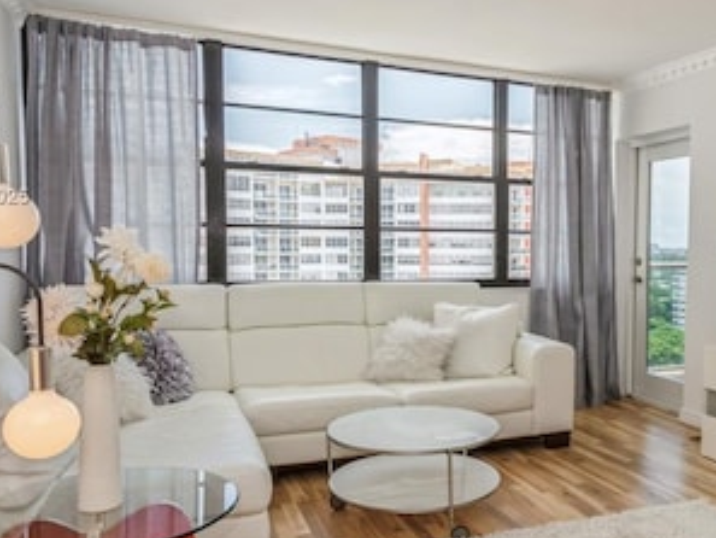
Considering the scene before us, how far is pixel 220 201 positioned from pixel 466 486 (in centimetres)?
234

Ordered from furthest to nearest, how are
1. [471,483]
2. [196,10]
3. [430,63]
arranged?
[430,63]
[196,10]
[471,483]

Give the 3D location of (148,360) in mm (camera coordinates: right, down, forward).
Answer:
(-967, 420, 3767)

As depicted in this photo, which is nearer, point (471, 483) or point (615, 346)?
point (471, 483)

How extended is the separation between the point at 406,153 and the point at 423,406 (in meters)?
1.90

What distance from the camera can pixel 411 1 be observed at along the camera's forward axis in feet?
11.6

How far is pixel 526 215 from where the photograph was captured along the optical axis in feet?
17.1

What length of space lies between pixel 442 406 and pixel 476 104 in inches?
89.8

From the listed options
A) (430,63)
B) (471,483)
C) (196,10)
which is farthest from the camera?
(430,63)

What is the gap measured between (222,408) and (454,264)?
214 cm

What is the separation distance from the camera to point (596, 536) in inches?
113

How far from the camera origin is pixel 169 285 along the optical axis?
4.32m

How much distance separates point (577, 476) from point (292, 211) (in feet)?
7.81

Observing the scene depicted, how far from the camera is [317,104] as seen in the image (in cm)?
476

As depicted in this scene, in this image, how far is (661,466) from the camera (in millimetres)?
3695

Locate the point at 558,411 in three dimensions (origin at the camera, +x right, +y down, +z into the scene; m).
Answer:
(1.17, 0.82, 4.14)

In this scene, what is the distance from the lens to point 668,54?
4.26 meters

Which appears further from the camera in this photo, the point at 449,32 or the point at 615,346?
the point at 615,346

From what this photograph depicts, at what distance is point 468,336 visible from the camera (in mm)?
4256

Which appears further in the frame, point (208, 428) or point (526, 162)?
point (526, 162)

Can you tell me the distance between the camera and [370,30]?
4105 mm

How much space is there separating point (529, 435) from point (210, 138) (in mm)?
2591

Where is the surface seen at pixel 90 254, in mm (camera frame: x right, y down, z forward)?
(-1380, -100, 4179)
